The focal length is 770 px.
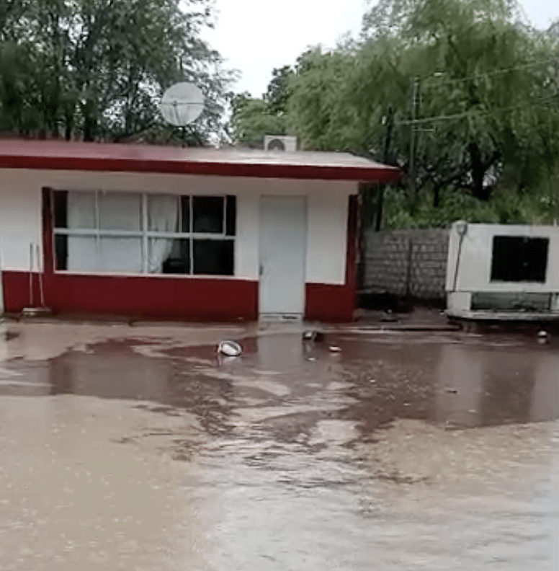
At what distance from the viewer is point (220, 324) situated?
1168 centimetres

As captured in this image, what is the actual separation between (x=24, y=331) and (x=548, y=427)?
7.05 meters

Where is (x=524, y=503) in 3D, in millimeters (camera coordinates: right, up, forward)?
(1503, -1339, 4758)

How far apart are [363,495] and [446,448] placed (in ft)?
4.24

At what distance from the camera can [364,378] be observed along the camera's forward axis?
8.28 metres

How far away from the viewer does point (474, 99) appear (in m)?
16.1

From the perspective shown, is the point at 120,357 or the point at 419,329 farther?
the point at 419,329

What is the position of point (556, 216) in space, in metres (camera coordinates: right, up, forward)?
(6.33, 1.57, 17.70)

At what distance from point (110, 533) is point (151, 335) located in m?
6.50

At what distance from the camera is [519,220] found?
17531mm

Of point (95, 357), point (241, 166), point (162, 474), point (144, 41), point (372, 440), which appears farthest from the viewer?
point (144, 41)

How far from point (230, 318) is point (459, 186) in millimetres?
8589

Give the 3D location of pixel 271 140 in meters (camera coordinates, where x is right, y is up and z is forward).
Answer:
(-0.14, 2.76, 14.80)

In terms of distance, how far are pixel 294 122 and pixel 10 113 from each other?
288 inches

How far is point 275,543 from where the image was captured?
408 centimetres

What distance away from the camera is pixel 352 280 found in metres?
12.2

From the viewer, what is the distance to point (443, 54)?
639 inches

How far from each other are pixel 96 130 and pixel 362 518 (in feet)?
60.7

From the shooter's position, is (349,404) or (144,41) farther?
(144,41)

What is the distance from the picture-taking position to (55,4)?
1942 centimetres

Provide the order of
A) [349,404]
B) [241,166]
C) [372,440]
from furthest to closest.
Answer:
[241,166] → [349,404] → [372,440]

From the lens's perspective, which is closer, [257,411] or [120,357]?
[257,411]

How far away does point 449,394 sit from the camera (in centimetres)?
769
